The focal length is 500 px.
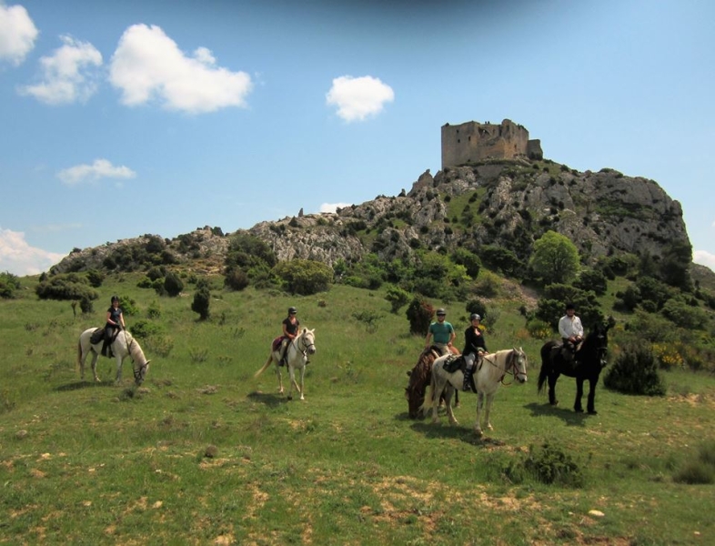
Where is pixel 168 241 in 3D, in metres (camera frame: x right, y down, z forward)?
(-24.52, -4.08, 65.38)

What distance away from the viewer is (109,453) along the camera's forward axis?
8.98m

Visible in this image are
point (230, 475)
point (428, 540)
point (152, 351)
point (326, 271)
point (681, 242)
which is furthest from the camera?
point (681, 242)

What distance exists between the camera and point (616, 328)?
33.5m

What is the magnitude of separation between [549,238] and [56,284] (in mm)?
55704

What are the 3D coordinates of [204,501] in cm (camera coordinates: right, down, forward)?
(-216, 322, 709)

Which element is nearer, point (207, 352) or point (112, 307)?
point (112, 307)

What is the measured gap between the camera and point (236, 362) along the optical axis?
1839 centimetres

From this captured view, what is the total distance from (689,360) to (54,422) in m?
25.3

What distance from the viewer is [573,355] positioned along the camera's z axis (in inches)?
528

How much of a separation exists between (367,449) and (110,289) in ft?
125

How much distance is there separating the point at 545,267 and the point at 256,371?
2206 inches

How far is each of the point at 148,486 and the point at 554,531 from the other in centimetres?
571

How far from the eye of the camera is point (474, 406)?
13.5 meters

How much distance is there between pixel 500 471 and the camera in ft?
28.3

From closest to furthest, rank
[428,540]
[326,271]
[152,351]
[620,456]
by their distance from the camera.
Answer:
[428,540]
[620,456]
[152,351]
[326,271]

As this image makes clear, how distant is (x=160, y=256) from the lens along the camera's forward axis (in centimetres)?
5822

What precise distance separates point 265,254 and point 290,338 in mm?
48356

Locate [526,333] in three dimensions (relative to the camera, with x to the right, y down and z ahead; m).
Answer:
(9.97, 3.57, 29.73)

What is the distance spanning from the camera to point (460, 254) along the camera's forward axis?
2628 inches

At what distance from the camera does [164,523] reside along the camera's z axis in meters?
6.49

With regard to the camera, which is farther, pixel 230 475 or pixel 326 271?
pixel 326 271

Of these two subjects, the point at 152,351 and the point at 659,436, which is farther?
the point at 152,351
